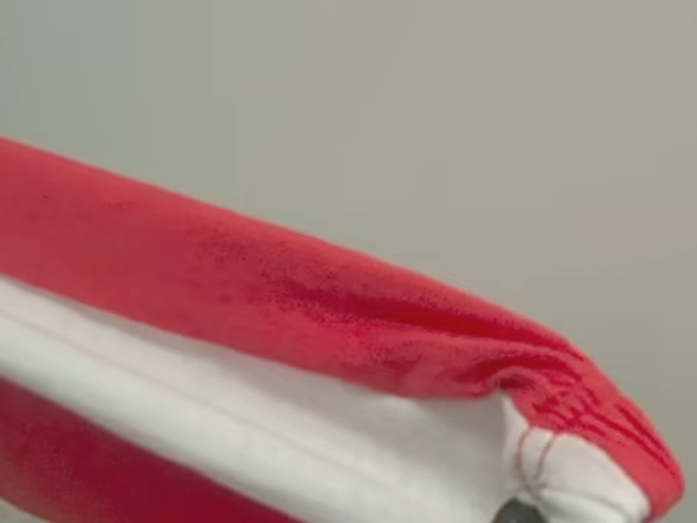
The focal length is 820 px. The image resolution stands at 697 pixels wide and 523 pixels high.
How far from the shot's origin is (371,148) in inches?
21.73

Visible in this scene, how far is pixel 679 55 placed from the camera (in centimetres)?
42.8

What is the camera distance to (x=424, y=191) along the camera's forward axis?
53.7cm

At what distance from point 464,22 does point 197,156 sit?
0.745 feet

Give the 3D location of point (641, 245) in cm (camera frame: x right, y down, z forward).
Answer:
(16.5, -1.3, 46.0)

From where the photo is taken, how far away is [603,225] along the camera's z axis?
18.55 inches

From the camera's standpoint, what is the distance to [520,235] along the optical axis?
1.652 feet

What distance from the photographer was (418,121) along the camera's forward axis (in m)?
0.528

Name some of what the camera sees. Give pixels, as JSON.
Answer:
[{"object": "garment", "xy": [189, 280]}]

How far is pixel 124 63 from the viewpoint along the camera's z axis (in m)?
0.653

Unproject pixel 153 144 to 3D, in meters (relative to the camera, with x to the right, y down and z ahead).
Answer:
(-0.133, -0.077, 0.657)

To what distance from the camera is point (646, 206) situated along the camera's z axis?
1.493 ft
